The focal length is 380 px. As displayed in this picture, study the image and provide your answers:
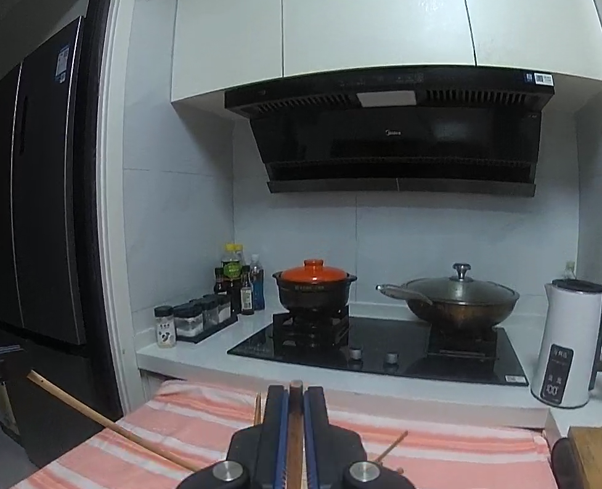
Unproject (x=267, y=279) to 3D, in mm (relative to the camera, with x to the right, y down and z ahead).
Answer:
(-127, 135, 1438)

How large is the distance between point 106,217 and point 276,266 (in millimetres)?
703

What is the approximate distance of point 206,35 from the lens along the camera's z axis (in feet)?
3.364

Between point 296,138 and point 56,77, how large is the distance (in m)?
0.813

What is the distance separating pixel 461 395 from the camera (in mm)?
682

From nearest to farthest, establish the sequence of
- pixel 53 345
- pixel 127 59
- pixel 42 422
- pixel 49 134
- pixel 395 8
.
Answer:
1. pixel 395 8
2. pixel 127 59
3. pixel 49 134
4. pixel 53 345
5. pixel 42 422

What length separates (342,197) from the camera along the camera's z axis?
131.6 centimetres

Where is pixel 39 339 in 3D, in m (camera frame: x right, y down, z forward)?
(-0.943, 0.311, 1.093)

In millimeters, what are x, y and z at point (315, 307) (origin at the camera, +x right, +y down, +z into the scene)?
(41, 172, 1038)

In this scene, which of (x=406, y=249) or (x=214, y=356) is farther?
(x=406, y=249)

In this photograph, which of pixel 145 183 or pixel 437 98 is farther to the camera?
pixel 145 183

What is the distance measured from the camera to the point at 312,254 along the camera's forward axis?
137.1 cm

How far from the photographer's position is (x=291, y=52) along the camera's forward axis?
3.075 feet

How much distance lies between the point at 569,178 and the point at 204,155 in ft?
4.097

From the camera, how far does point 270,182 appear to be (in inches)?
51.38

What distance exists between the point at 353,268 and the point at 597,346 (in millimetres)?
874

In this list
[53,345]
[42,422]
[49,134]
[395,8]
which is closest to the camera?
[395,8]

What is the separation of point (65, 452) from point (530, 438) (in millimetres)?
1556

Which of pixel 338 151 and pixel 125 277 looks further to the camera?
pixel 338 151

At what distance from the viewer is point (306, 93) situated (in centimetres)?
94.6

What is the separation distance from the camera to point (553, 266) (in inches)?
41.76

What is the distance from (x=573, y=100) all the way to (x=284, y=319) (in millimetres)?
1112

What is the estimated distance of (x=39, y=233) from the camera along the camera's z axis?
1019 mm
